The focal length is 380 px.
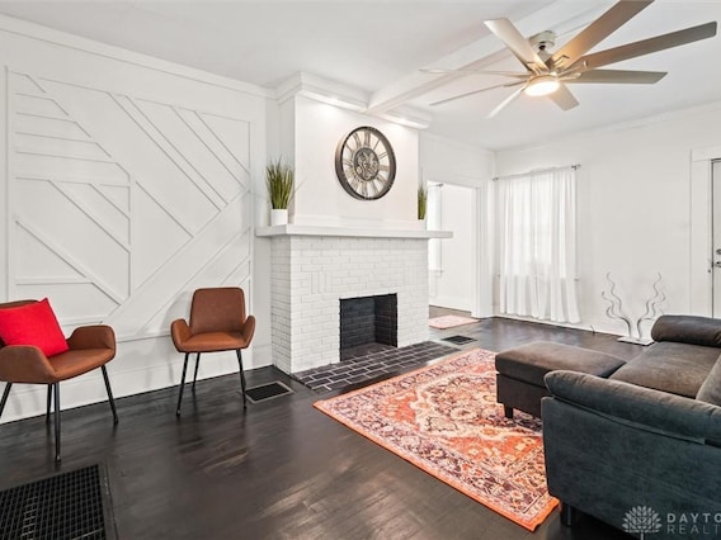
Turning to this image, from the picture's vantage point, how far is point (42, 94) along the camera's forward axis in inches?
110

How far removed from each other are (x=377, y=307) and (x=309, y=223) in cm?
155

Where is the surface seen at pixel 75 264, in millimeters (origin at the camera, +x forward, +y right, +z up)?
(2910, -2208, 44)

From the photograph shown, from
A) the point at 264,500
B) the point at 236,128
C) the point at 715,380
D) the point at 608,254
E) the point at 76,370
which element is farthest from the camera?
the point at 608,254

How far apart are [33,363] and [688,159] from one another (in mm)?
6636

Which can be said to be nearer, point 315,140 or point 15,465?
point 15,465

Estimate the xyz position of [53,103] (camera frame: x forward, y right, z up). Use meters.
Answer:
(2.83, -2.31, 1.26)

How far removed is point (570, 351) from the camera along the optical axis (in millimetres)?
2592

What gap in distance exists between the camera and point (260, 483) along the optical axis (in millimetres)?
1966

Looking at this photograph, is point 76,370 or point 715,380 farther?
point 76,370

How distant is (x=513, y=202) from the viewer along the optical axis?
6.25 meters

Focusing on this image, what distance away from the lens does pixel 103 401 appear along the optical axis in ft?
9.91

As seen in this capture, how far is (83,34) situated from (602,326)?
261 inches

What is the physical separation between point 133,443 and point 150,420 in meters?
0.33

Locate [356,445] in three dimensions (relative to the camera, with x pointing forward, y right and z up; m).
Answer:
(2.34, -0.03, -1.09)

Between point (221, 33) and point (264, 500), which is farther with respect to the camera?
point (221, 33)

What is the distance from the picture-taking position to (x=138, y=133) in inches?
126

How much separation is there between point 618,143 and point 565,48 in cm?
372

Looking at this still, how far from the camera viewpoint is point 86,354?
2565 mm

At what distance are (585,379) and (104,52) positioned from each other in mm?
3994

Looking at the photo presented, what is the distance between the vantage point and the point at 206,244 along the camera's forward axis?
3558 mm

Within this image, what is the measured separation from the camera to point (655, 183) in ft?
16.0

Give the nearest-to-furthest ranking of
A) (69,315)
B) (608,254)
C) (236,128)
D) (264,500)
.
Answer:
(264,500)
(69,315)
(236,128)
(608,254)
